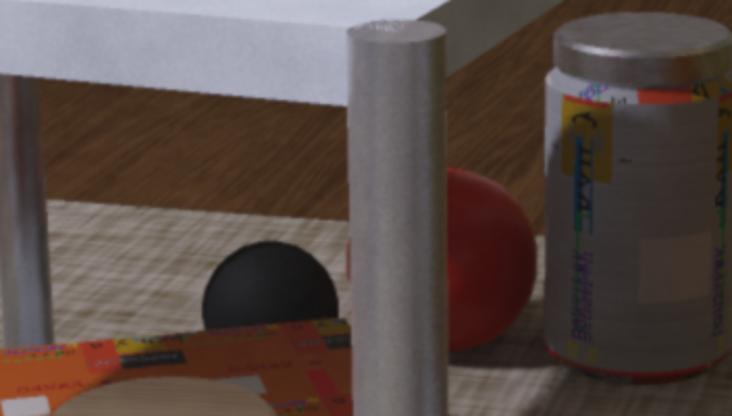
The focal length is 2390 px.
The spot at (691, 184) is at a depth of 0.946 m.
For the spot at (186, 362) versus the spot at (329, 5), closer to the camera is the spot at (329, 5).
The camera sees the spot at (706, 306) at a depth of 0.967 m.
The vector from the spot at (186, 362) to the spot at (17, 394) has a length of 0.057 m.
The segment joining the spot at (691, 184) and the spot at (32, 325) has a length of 0.269 m.
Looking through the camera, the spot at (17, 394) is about 0.753 m away.
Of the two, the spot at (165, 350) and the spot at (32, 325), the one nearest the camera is the spot at (165, 350).
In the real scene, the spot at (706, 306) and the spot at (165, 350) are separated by 0.272 m, point to point.
